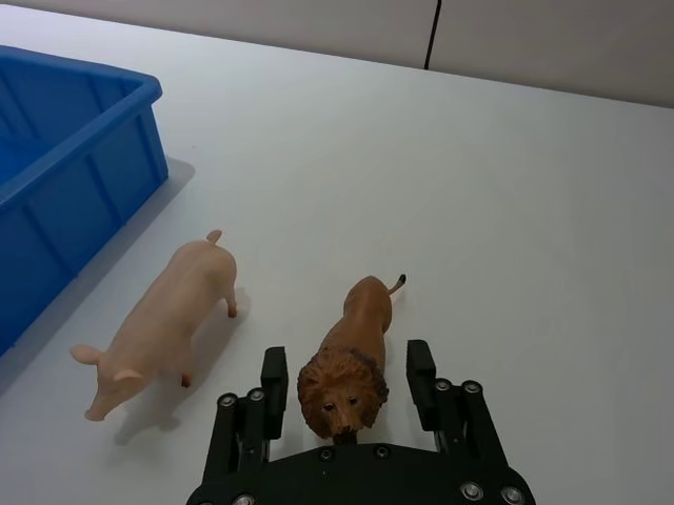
**Work out whether the spot at pixel [612, 437] or the bench near [527, 210] is the more distant one. Answer in a sentence.**
It's the bench near [527, 210].

**Work out whether the spot at pixel [161, 470] or the spot at pixel [599, 345] is the more distant one. Answer in a sentence.**
It's the spot at pixel [599, 345].

**Work out whether the spot at pixel [549, 323] or the spot at pixel [157, 389] is the more distant one. Answer in a sentence.**
It's the spot at pixel [549, 323].

**Work out whether the spot at pixel [205, 187] or the spot at pixel [375, 143] is the more distant one. Answer in a sentence.**
It's the spot at pixel [375, 143].

